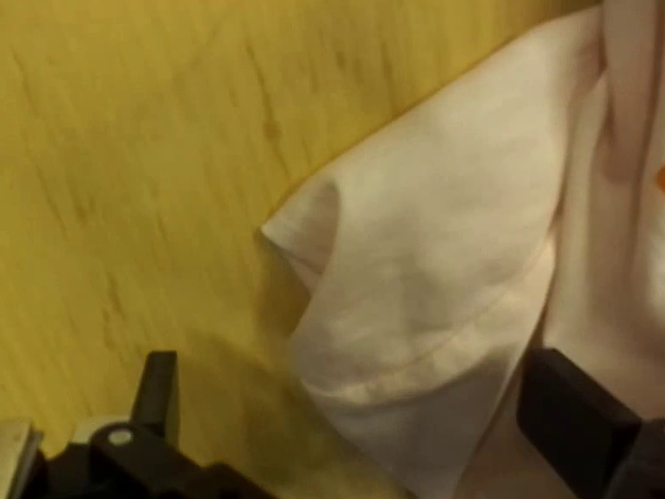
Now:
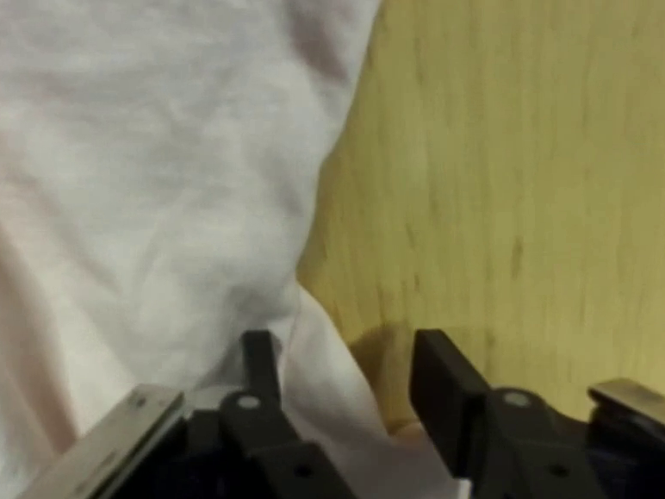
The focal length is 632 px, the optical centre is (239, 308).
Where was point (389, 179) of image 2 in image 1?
out of view
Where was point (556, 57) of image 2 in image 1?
out of view
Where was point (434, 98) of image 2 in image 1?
out of view
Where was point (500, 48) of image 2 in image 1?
out of view
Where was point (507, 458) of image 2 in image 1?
on the gripper
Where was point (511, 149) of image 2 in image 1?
out of view
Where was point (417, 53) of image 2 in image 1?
out of view
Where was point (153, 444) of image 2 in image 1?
on the gripper
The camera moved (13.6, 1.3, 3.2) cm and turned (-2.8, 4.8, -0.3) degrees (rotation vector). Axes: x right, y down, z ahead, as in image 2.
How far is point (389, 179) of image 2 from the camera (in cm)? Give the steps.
Same point in image 1: out of view, so can't triangulate
Estimated depth ≈ 16.2 cm
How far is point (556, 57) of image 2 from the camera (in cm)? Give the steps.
Same point in image 1: out of view, so can't triangulate
Estimated depth ≈ 14.8 cm
